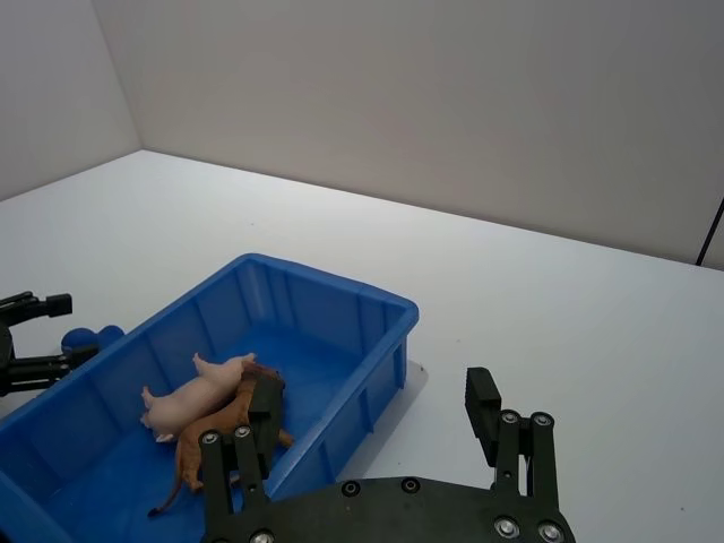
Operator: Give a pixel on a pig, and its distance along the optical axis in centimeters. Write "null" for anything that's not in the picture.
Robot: (192,397), 31.8 cm
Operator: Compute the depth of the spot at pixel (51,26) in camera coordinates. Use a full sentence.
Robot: The z-distance from the camera to the spot at pixel (51,26) is 70.0 cm.
